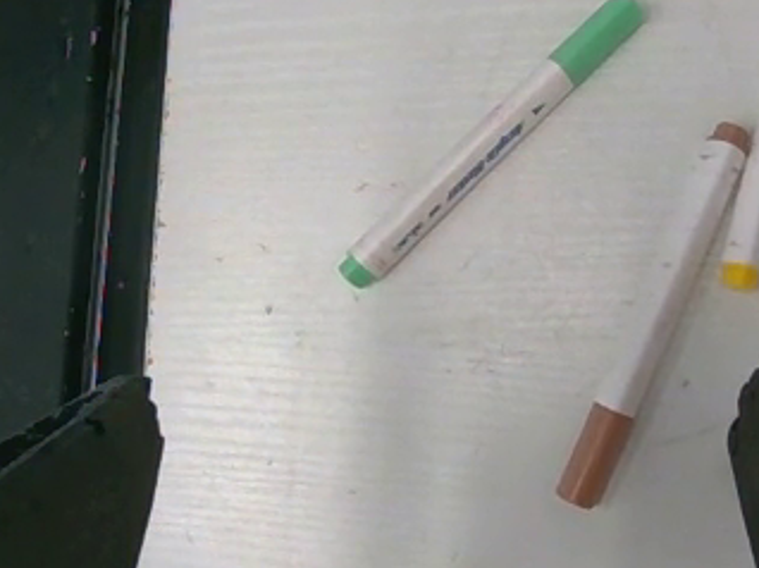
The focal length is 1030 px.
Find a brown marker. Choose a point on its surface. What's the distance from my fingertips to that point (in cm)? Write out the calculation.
Where the fingertips would meet: pixel (443, 402), depth ≈ 14.9 cm
Brown marker: pixel (722, 151), depth ≈ 30.7 cm
Forward = object depth - fingertip depth = 30.7 - 14.9 = 15.8 cm
Right of the fingertips ≈ 8.2 cm
Down from the fingertips ≈ -5.6 cm
Straight-line distance = sqrt(forward^2 + right^2 + down^2) = sqrt(15.8^2 + 8.2^2 + (-5.6)^2) = 18.7 cm
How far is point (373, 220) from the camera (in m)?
0.331
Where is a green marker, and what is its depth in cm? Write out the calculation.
Location: (616, 20)
Edge pixels: (347, 281), (634, 1)
Apparent size = sqrt((634 - 347)^2 + (281 - 1)^2) = 401 px
Physical size ≈ 12.4 cm
Depth = focal length * physical size / apparent size = 1030 * 12.4 / 401 = 31.9 cm
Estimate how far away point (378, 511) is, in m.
0.323
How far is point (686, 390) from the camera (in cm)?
31.2
